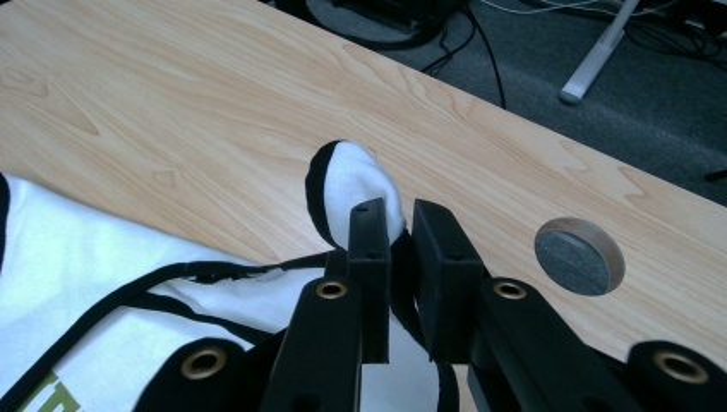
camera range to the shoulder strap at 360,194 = 0.12 meters.
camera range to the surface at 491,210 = 0.23 meters.
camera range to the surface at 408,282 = 0.10 meters.
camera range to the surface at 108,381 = 0.18 meters.
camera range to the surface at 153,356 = 0.18 meters.
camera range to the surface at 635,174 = 0.25 meters.
